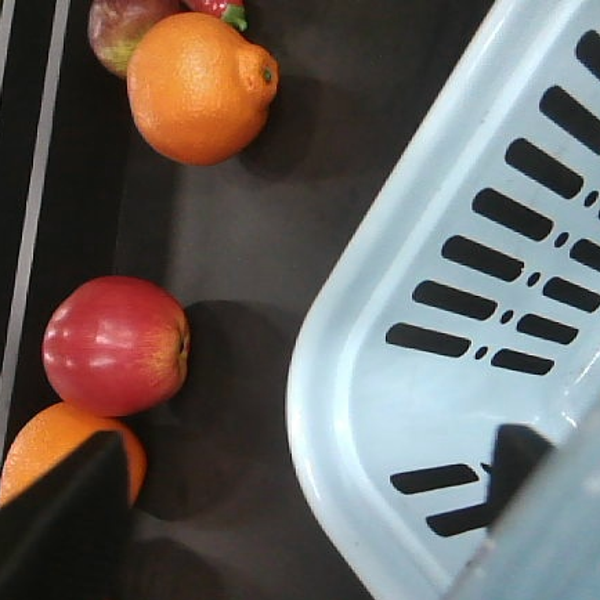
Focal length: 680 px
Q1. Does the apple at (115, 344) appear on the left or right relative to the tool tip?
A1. left

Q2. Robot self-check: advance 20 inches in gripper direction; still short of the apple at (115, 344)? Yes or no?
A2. No.

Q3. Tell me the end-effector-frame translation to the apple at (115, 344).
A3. 4.5 inches to the left, 4.2 inches down and 11.1 inches forward.

